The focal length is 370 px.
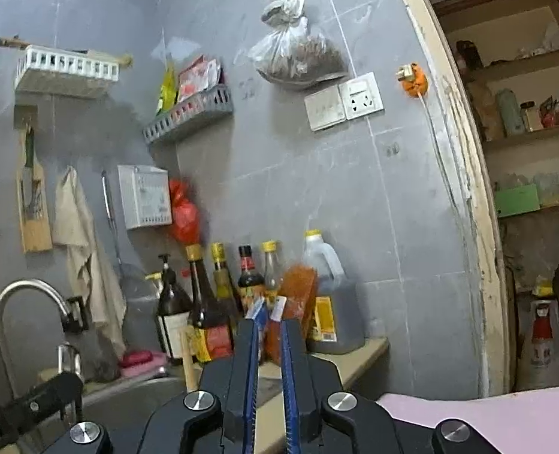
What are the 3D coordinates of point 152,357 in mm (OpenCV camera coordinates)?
(-300, 312, 802)

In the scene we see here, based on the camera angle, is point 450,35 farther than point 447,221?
Yes

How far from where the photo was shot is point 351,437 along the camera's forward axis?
7.3 cm

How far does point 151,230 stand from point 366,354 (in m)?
0.61

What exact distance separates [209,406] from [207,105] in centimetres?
85.4

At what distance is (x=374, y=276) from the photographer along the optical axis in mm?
742

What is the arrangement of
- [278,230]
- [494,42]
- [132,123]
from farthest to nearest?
1. [494,42]
2. [132,123]
3. [278,230]

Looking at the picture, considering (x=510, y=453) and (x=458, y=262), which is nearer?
(x=510, y=453)

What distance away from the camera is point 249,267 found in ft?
2.85

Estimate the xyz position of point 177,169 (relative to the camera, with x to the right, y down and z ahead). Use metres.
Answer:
(-0.300, -0.170, 1.053)

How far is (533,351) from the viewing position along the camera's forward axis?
125.6cm

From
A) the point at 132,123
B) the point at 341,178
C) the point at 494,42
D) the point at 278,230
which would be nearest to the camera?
the point at 341,178

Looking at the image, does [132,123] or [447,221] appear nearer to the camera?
[447,221]

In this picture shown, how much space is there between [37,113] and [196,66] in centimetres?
43.7

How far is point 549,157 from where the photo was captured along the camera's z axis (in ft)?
4.92

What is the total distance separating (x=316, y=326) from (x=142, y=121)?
2.397 ft

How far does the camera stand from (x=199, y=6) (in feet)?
3.19

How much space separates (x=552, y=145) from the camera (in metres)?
1.49

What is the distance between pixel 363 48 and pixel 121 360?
88.0 cm

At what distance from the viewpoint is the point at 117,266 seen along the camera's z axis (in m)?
0.84

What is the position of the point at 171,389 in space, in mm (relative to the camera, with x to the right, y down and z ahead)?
(-229, 349, 713)

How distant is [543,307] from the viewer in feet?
4.35

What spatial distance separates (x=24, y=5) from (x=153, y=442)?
1.10m
